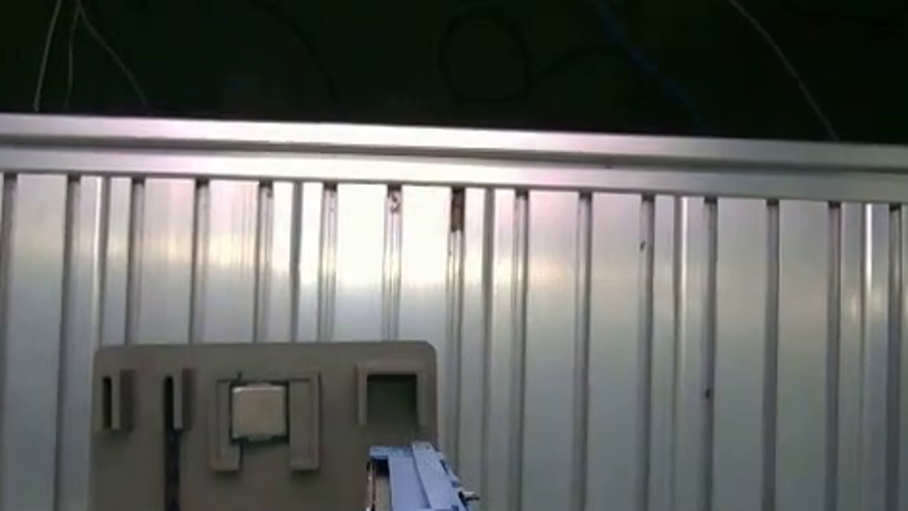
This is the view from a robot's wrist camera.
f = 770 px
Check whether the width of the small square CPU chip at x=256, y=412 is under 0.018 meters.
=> no
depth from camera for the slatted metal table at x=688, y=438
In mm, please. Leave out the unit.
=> 477
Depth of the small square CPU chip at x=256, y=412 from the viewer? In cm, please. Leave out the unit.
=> 45.3
